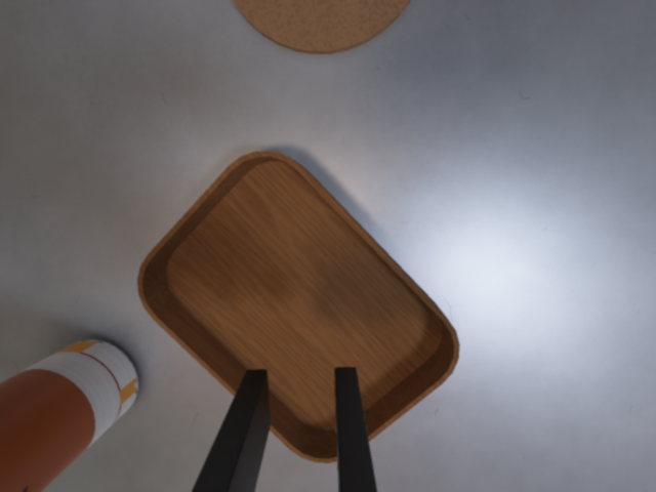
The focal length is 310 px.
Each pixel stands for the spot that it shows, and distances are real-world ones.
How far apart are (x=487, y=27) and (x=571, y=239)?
4.54 inches

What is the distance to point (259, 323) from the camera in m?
0.182

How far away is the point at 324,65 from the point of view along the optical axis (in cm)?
16.0

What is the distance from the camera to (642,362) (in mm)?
172

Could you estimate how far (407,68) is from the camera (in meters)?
0.157

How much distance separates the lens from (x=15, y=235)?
0.188 m

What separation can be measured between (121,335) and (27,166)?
4.40 inches

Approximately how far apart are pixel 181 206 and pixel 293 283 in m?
0.077

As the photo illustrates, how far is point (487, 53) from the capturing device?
0.504 ft

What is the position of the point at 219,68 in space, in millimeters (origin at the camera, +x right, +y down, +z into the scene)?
(-57, -93, 164)

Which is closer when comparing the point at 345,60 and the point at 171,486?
the point at 345,60

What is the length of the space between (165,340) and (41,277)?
0.085 metres

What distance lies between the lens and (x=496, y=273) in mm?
170

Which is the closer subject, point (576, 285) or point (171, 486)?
point (576, 285)

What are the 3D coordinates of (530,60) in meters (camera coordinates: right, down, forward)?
(0.099, -0.090, 0.153)

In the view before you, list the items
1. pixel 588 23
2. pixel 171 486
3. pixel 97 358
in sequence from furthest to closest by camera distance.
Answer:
pixel 171 486 > pixel 97 358 > pixel 588 23

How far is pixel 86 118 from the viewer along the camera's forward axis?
173 mm

